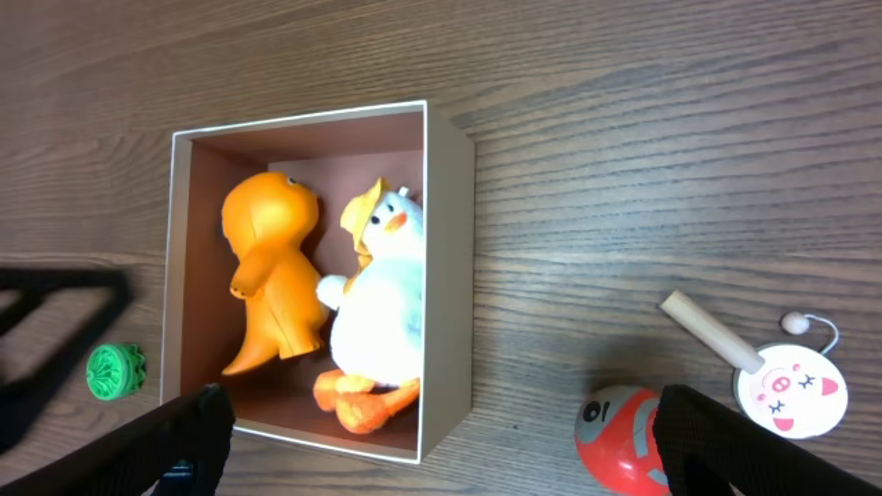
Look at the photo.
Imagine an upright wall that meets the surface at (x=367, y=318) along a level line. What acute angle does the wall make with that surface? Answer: 77°
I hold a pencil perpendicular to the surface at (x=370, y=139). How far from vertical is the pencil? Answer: 89°
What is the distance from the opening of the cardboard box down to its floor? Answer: 8.9 centimeters
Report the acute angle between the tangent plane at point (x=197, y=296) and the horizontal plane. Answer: 87°
